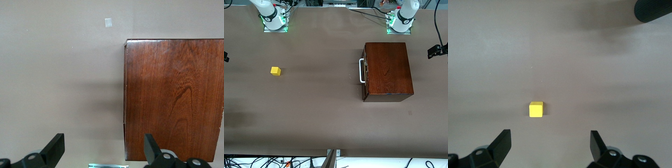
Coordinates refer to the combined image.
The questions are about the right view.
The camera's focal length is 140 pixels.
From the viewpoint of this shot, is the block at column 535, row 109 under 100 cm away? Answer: yes
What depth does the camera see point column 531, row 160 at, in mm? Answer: 625 mm
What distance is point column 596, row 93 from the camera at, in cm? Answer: 56.2 cm
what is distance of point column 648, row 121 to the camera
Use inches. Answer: 23.0 in
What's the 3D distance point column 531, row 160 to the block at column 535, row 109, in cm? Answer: 28.0 cm
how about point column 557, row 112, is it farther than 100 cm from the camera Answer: no
